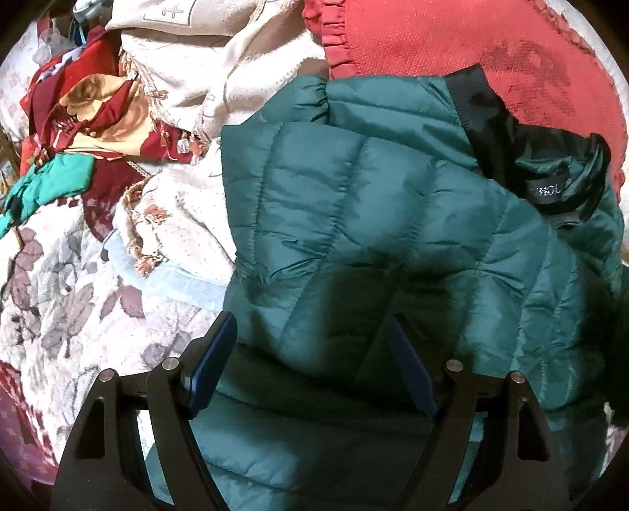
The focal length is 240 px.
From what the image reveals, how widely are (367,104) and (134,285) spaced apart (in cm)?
26.1

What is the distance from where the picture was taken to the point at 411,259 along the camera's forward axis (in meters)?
0.134

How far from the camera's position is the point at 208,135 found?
26.5 cm

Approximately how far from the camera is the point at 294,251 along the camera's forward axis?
0.154 meters

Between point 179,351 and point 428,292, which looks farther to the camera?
point 179,351

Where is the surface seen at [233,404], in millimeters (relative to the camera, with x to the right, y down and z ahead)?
(-47, 88, 121)

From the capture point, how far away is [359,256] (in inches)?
5.64

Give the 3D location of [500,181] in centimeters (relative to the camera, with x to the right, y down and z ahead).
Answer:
(12.8, -5.2, 12.2)

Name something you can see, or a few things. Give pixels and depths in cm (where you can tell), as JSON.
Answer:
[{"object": "green puffer jacket", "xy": [393, 244], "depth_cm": 13.6}, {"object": "red cushion", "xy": [452, 43]}]

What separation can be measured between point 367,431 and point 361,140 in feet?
0.557

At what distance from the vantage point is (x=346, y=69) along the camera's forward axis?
0.137 metres

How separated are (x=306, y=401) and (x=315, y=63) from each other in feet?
0.976

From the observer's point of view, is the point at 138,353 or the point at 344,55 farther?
the point at 138,353

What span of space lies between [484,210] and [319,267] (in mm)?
110

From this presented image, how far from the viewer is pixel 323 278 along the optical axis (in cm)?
14.9

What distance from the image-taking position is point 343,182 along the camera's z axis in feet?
0.453

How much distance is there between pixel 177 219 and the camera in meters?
0.211

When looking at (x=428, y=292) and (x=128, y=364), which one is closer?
(x=428, y=292)
